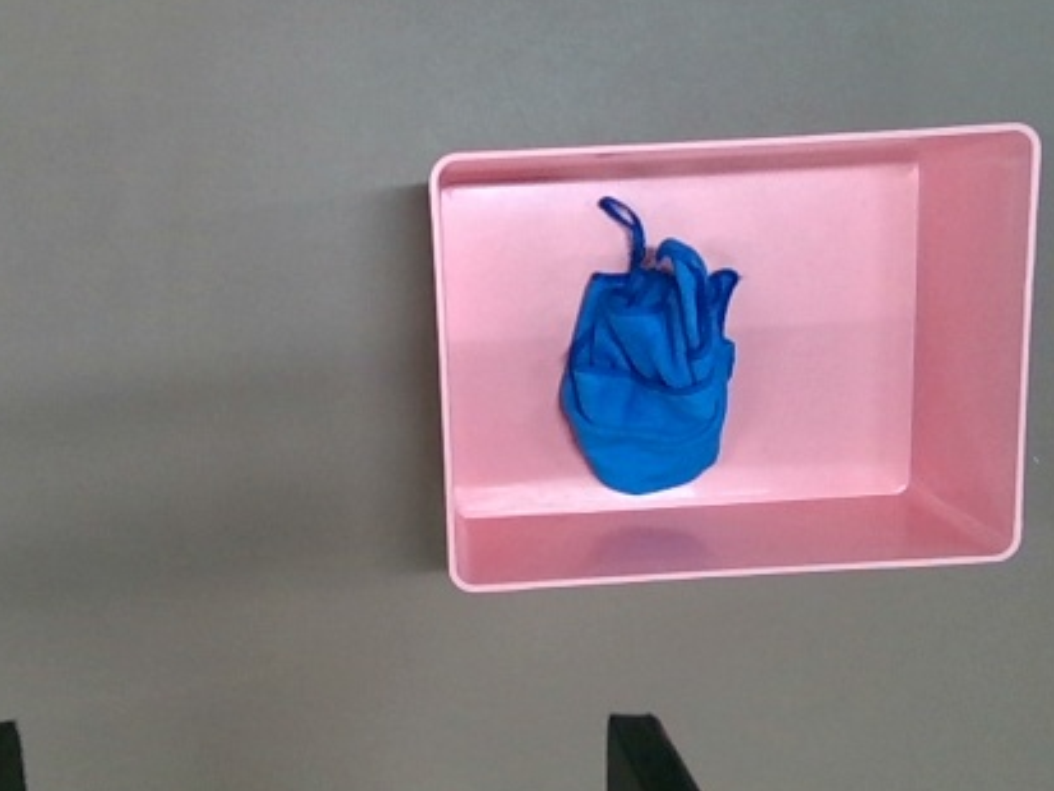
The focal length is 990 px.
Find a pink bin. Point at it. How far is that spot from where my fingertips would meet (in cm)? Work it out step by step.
Where the fingertips would meet: pixel (315, 736), depth ≈ 16.4 cm
Pink bin: pixel (976, 361), depth ≈ 56.9 cm
Ahead = object depth − fingertip depth = 56.9 − 16.4 = 40.5 cm
Right of the fingertips ≈ 35.6 cm
Down from the fingertips ≈ -6.9 cm
Distance = √(ahead² + right² + down²) = √(40.5² + 35.6² + (-6.9)²) = 54.4 cm
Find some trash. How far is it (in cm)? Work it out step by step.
Location: (649, 376)
Edges: (624, 490), (678, 241)
Apparent size = √((678 − 624)² + (490 − 241)²) = 255 px
Physical size ≈ 16.4 cm
Distance = focal length × physical size ÷ apparent size = 990 × 16.4 ÷ 255 = 63.7 cm
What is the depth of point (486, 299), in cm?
62.7
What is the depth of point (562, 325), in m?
0.63
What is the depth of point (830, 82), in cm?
60.3
